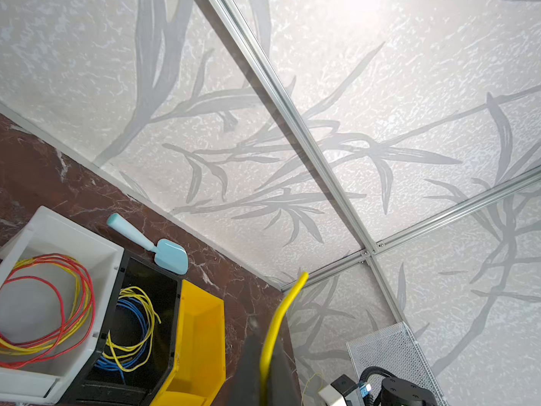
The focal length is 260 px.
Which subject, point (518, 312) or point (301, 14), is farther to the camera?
point (518, 312)

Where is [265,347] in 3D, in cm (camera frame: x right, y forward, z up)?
(-0.2, 8.3, -4.4)

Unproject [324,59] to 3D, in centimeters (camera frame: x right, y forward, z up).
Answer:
(10.2, 48.8, 25.4)

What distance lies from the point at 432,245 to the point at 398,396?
67.3 centimetres

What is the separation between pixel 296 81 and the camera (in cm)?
50.5

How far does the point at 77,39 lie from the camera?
0.393 metres

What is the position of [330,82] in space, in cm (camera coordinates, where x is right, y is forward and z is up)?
(12.1, 52.2, 22.7)

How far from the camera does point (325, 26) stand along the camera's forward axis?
0.450 meters

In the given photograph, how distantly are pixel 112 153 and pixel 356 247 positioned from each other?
836 millimetres

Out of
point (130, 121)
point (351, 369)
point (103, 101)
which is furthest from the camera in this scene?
point (351, 369)

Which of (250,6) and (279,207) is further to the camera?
(279,207)

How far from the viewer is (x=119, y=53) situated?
1.369ft

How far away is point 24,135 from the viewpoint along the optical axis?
1.385 feet

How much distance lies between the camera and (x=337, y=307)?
0.958m

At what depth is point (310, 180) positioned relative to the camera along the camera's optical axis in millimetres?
702

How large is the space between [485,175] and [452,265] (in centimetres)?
27.8

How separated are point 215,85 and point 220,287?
47.6 cm

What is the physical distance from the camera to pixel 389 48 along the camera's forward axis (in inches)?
19.50

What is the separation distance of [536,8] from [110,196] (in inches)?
34.98

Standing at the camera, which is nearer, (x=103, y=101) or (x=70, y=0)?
(x=70, y=0)

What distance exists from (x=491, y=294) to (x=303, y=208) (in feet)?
1.903

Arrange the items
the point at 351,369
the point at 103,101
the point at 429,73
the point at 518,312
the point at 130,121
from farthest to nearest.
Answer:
the point at 351,369
the point at 518,312
the point at 429,73
the point at 130,121
the point at 103,101

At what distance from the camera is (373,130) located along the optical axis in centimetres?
62.2
